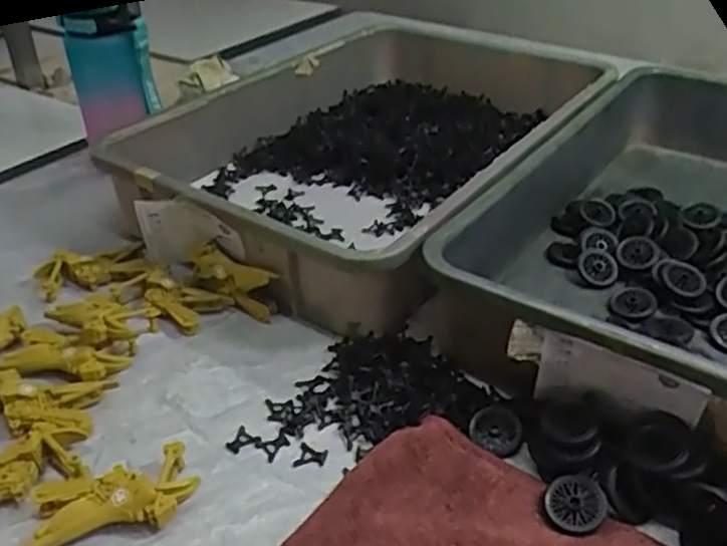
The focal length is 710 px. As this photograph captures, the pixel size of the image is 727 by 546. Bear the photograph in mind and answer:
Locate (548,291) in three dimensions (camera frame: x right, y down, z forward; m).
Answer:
(0.168, 0.017, 0.648)

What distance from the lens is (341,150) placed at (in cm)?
85.5

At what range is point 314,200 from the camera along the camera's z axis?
0.787 metres

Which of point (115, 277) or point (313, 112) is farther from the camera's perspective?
point (313, 112)

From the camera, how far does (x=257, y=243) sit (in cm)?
59.8

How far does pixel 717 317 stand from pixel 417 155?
37.0 centimetres

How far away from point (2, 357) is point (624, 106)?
71.1 cm

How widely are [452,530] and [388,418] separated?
9.9cm

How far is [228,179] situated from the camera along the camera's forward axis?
2.759 feet

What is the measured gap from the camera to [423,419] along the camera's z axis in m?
0.509

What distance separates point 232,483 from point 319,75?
0.590m

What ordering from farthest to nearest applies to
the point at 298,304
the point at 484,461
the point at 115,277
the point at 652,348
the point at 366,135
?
1. the point at 366,135
2. the point at 115,277
3. the point at 298,304
4. the point at 484,461
5. the point at 652,348

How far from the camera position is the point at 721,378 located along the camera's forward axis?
423 millimetres

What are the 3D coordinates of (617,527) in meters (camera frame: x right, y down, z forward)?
(0.155, 0.156, 0.438)

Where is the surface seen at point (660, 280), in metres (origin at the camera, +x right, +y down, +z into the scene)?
(0.260, 0.007, 0.627)

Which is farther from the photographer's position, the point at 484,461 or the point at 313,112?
the point at 313,112

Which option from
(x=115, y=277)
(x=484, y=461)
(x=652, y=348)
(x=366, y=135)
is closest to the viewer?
(x=652, y=348)

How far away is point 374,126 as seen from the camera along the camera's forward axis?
906 millimetres

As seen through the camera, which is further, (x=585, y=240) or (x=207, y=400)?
(x=585, y=240)

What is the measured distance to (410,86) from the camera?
3.317 feet

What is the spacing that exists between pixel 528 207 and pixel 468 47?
0.366m

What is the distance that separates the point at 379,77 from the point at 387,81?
14 millimetres

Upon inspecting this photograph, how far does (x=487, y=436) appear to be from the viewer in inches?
19.88
